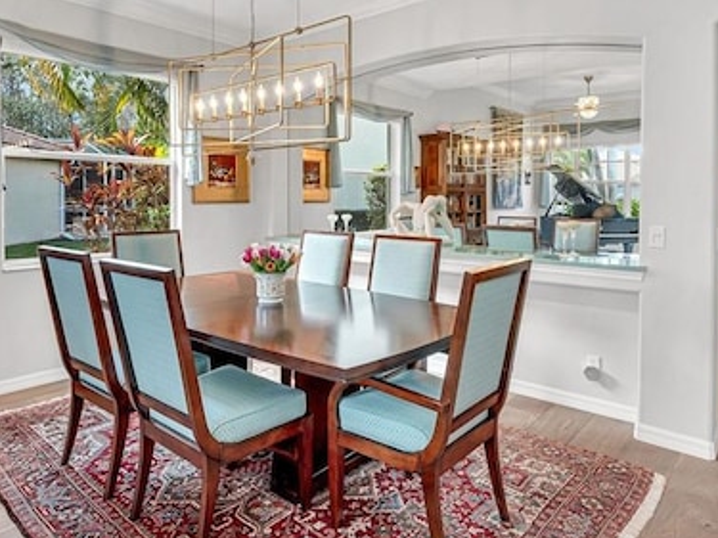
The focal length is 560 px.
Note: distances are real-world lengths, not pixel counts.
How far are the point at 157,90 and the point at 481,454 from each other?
3628 millimetres

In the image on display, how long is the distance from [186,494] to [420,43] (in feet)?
9.96

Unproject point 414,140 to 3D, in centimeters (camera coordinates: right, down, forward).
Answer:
(68, -157, 672)

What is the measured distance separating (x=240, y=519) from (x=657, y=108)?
275 centimetres

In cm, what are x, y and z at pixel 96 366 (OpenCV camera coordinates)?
(-114, 42, 248)

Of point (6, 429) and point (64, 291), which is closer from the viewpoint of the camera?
point (64, 291)

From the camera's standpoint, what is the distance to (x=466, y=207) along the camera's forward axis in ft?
24.2

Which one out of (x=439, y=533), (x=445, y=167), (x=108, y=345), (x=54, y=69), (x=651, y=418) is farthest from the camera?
(x=445, y=167)

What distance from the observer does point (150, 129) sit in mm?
4434

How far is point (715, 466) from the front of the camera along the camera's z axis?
108 inches

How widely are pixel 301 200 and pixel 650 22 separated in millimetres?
3280

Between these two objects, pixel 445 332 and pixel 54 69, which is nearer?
pixel 445 332

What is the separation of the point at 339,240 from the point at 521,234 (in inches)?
63.4

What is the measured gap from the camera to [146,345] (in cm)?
202

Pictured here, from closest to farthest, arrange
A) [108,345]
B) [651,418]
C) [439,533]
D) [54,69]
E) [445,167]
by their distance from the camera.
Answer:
[439,533] < [108,345] < [651,418] < [54,69] < [445,167]

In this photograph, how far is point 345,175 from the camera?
6113 millimetres

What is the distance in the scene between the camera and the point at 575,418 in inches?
131

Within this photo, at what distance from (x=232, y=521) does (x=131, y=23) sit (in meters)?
3.57

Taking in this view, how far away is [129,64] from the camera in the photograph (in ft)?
13.1

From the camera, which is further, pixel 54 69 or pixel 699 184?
pixel 54 69

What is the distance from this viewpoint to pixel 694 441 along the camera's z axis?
2864mm

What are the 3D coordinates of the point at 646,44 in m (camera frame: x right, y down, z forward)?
(1.49, -1.16, 2.83)

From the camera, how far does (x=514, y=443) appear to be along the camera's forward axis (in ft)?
9.83
